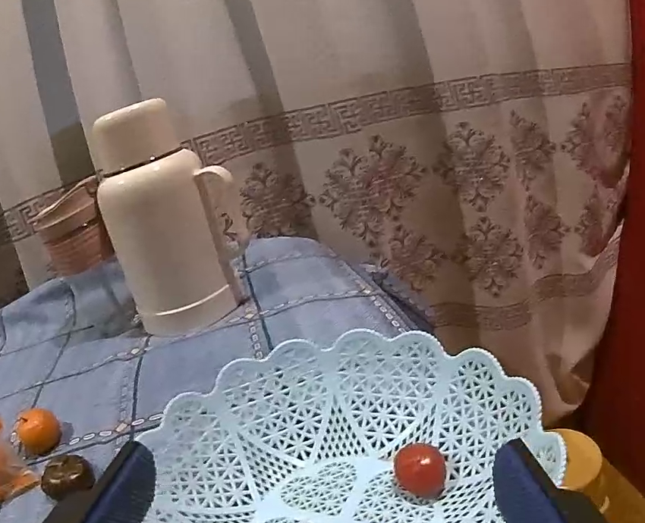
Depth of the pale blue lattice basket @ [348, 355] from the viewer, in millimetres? Looks like 293 millimetres.
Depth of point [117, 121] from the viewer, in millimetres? Looks like 423 millimetres.
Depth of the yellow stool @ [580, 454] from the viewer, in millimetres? Looks like 864 millimetres.
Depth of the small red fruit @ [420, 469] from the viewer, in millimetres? Looks like 218 millimetres.
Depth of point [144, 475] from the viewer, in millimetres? Looks like 98 millimetres.
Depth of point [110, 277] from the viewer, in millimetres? Looks like 517 millimetres.
